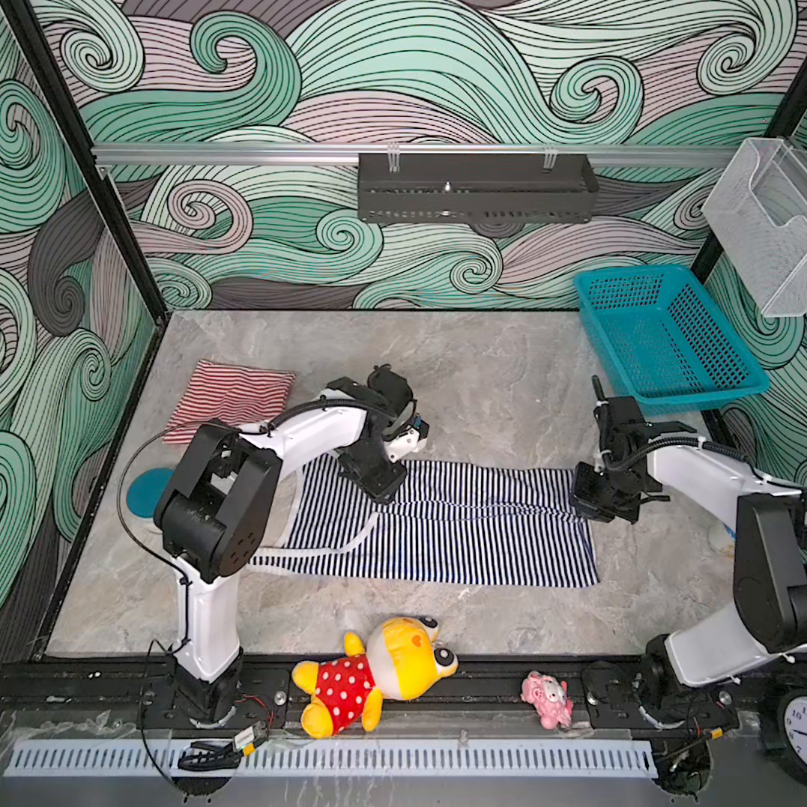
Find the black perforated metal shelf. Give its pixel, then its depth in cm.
(402, 187), 97.0 cm
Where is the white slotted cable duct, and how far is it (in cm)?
(431, 758), 71.0 cm
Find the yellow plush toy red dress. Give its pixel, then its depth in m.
(405, 655), 0.721 m
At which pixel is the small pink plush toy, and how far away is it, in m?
(548, 695), 0.719 m
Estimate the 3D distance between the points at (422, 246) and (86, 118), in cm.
65.1
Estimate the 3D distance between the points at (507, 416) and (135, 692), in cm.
73.8
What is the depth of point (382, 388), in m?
0.79
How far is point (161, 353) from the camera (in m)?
1.16
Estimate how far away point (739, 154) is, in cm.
91.7
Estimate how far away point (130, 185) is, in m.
1.03
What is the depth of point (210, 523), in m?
0.51
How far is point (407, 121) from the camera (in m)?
0.93
